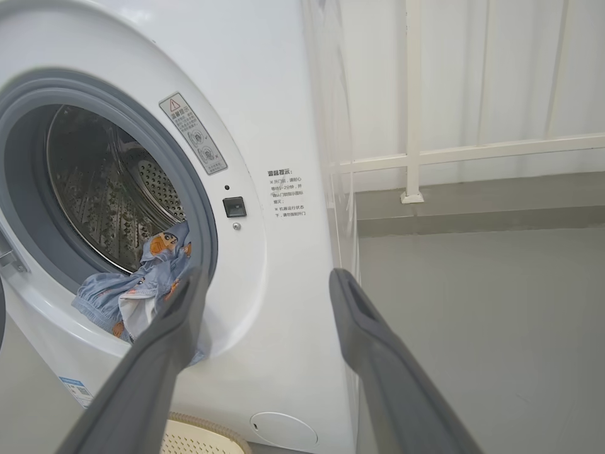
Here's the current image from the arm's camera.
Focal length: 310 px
The maximum extent of the printed notice at (286,188) is roughly five centimetres.
The estimated width of the printed notice at (286,188) is three centimetres.
The printed notice at (286,188) lies at roughly twenty-eight centimetres from the camera.
